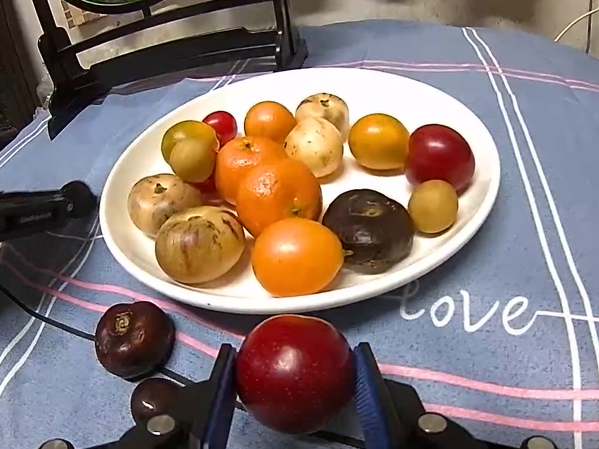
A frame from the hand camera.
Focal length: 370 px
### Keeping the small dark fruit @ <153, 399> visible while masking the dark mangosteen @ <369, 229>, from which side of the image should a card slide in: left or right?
right

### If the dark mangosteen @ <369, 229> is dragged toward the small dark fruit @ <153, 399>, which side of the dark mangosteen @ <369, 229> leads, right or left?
left

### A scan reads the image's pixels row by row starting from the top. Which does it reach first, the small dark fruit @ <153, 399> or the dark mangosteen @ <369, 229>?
the dark mangosteen

